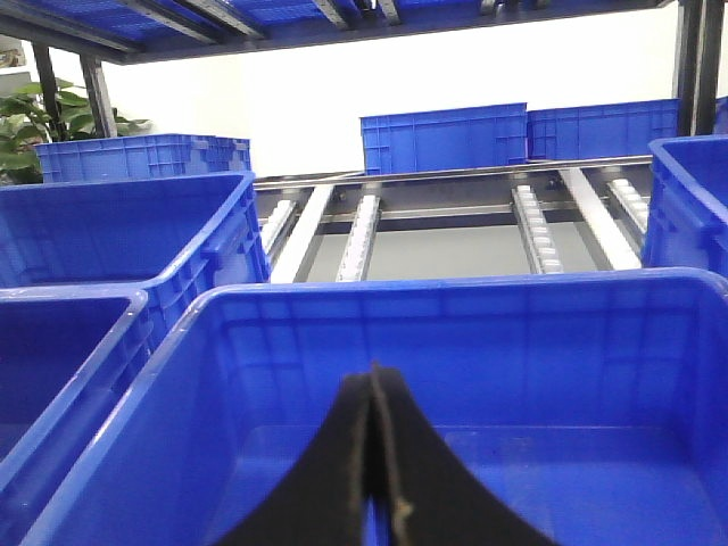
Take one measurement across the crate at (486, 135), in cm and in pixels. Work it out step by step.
Real size ≈ 38.1 cm
Opposite edges: (364, 147), (526, 133)
Size in pixels = √((526 − 364)² + (147 − 133)²) = 163 px
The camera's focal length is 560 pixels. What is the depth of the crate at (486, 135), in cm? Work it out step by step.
Distance from the camera = focal length × real size ÷ size in pixels = 560 × 38.1 ÷ 163 = 130.9 cm
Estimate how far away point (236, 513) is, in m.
0.464
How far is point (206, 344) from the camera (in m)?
0.470
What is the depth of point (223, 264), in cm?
62.9
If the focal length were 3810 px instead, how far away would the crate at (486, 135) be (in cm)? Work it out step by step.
Distance from the camera = focal length × real size ÷ size in pixels = 3810 × 38.1 ÷ 163 = 890.6 cm
